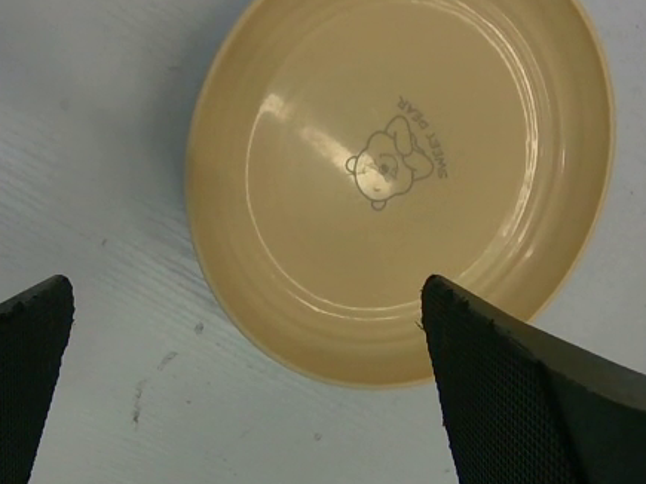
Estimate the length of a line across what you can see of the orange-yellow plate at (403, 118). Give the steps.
Actual size ≈ 19.2 cm
Edge pixels: (201, 265), (593, 31)
Size in pixels = sqrt((593 - 201)^2 + (265 - 31)^2) = 457 px
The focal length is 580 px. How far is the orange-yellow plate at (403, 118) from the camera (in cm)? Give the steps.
Depth = focal length * actual size / size in pixels = 580 * 19.2 / 457 = 24.4 cm
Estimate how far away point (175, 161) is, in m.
0.26
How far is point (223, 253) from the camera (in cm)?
23.8
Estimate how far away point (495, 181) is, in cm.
27.8
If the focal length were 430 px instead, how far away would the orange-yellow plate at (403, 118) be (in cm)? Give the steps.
Depth = focal length * actual size / size in pixels = 430 * 19.2 / 457 = 18.1 cm
